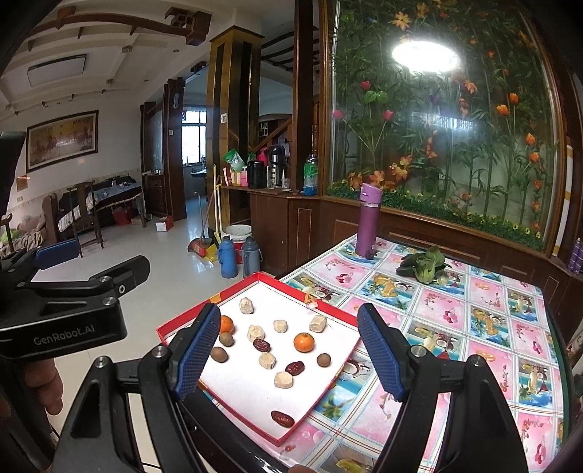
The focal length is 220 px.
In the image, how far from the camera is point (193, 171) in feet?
14.035

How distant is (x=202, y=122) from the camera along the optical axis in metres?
4.785

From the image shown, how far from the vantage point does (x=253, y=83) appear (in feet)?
6.104

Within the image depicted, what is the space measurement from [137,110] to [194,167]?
2.003 m

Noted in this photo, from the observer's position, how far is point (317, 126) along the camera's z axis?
1.577 metres

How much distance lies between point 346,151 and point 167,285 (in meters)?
1.781

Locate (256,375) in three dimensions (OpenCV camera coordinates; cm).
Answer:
(-4.5, 18.3, 27.6)

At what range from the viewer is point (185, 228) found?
3.042 m

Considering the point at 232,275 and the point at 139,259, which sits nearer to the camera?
the point at 139,259

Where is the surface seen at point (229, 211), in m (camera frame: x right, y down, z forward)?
(-0.594, -0.340, 2.186)

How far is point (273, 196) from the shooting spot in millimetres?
1654

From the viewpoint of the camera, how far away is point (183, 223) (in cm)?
322.2

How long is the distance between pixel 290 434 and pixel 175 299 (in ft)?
5.313

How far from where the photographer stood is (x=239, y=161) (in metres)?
1.881

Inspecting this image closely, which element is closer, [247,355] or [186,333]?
[186,333]

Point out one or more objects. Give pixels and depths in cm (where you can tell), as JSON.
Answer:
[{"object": "patterned tablecloth", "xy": [474, 328]}, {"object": "leafy green vegetable", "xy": [425, 266], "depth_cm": 49.2}, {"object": "red tray", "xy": [182, 320], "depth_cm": 34.2}, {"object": "purple bottle", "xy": [367, 222], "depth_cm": 62.2}]

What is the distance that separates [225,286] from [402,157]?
162.2 cm

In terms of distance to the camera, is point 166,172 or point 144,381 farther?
point 166,172
